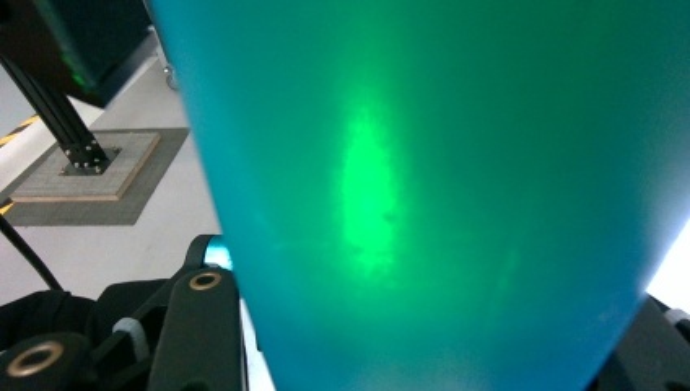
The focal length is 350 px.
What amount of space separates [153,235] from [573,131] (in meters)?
0.997

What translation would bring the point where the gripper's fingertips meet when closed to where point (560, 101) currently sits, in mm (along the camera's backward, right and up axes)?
(71, 17, 19)

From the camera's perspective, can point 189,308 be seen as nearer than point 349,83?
No

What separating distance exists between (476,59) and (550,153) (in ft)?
0.052

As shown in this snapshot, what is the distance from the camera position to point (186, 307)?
71 mm

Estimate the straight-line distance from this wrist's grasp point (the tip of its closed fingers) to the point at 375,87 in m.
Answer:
0.073

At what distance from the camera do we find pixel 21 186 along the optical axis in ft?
3.533

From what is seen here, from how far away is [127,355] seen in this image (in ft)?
0.236

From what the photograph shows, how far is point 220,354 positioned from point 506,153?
0.185ft

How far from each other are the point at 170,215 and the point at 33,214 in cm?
41.5

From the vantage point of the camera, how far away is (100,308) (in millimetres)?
297

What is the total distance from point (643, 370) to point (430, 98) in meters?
0.063

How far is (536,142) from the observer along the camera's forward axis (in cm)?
4.4

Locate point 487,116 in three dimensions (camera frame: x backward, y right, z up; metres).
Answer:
(-0.042, 0.017, 0.010)

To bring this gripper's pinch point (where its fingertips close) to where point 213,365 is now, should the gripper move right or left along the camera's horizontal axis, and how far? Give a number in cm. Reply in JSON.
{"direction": "left", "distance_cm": 3.1}

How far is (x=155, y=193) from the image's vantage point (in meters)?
1.014

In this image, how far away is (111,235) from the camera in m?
0.903

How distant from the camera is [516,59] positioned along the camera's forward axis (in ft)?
0.129

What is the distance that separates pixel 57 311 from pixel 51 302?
0.039ft

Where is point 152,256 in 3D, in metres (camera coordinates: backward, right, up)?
(-0.844, -0.460, -0.145)

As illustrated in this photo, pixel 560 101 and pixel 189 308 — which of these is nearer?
pixel 560 101

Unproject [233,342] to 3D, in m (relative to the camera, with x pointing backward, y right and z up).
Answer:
(-0.064, -0.020, -0.027)

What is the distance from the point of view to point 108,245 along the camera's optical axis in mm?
878
